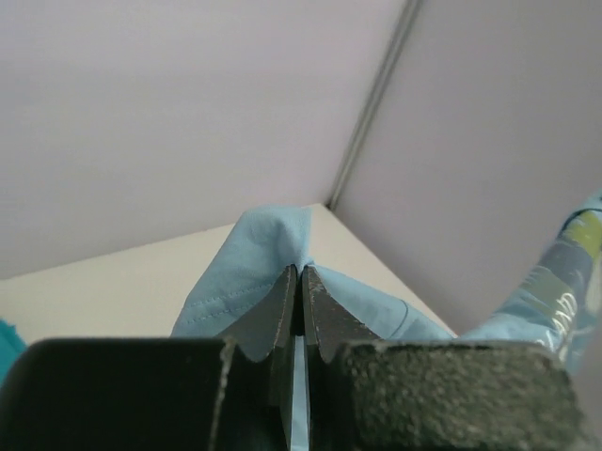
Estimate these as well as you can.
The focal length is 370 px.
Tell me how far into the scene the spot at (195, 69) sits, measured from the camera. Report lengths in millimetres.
624 mm
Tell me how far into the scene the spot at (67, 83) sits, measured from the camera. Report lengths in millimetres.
524 mm
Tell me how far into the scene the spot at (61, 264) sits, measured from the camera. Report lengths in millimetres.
733 mm
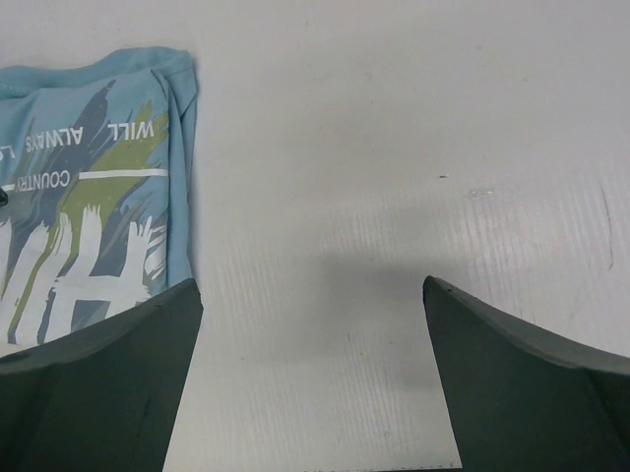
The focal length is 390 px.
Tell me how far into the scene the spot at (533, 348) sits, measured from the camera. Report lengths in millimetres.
80 mm
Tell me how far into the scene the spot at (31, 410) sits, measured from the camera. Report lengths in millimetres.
62 mm
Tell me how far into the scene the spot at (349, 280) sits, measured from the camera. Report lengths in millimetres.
264 mm
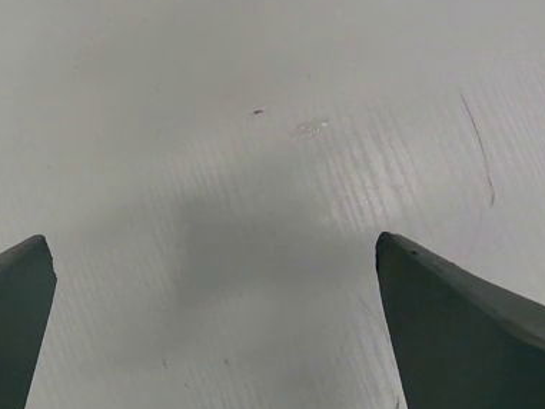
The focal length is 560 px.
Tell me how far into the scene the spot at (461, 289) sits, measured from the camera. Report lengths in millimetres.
108 mm
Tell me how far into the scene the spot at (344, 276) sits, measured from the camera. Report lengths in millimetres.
246 mm
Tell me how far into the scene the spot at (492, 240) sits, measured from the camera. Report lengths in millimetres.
245 mm
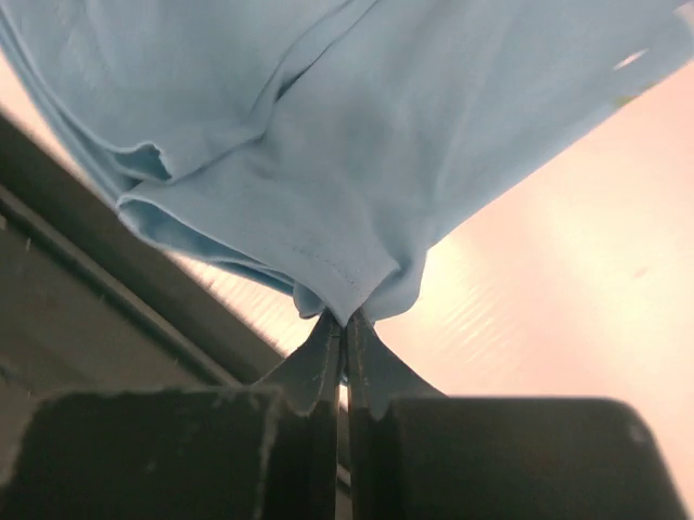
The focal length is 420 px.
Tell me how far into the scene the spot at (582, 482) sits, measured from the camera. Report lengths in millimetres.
30 mm
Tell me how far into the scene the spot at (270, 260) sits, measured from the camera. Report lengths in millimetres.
145 mm
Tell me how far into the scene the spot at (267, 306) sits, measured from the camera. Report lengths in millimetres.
215 mm
